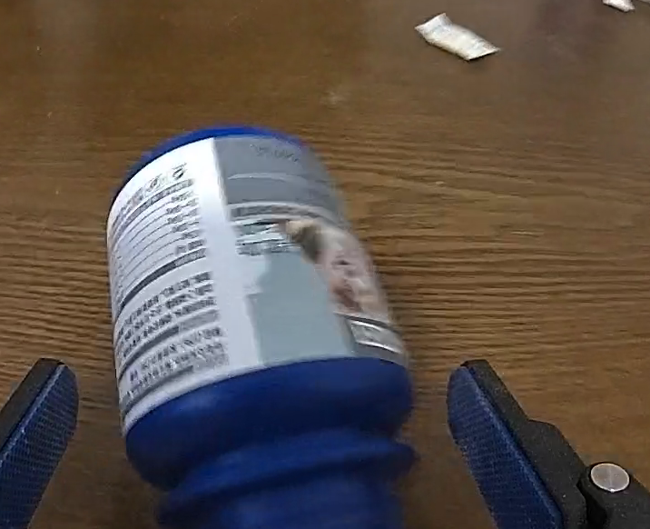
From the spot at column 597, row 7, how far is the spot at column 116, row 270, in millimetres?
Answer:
Roughly 371 millimetres.
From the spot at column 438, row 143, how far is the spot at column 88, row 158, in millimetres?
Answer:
Roughly 144 millimetres.
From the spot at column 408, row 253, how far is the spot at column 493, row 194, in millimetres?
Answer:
Roughly 48 millimetres.
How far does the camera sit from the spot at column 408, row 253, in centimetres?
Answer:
About 19.1 centimetres from the camera.
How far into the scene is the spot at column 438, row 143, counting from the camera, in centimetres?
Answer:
22.7 centimetres from the camera.
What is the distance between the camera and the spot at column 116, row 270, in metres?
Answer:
Depth: 0.118 metres.
